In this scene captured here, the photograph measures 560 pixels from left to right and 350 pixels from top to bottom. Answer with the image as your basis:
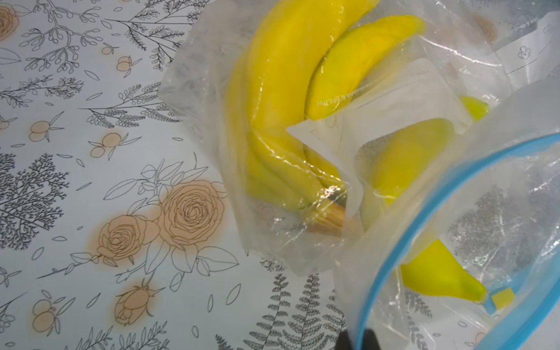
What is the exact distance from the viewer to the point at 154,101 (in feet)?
0.865

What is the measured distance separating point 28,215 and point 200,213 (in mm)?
101

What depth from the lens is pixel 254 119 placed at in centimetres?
17.0

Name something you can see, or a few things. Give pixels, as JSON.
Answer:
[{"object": "bag", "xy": [546, 187]}]

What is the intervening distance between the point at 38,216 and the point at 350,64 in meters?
0.213

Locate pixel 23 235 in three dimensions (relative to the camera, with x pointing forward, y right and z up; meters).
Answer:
(0.234, -0.149, -0.033)

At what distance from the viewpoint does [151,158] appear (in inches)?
9.69

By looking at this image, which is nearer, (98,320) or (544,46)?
(98,320)

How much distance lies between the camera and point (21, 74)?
0.279 meters

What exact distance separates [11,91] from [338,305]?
0.884ft

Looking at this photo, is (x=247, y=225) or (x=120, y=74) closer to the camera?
(x=247, y=225)

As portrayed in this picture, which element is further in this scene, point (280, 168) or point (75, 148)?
point (75, 148)

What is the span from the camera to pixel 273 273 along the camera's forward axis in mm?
209

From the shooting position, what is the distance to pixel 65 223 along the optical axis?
23.4 cm

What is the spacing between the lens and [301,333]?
0.195 metres

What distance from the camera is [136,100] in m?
0.265

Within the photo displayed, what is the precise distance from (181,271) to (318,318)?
88 millimetres

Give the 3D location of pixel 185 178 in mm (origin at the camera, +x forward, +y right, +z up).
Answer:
(239, -61, -2)
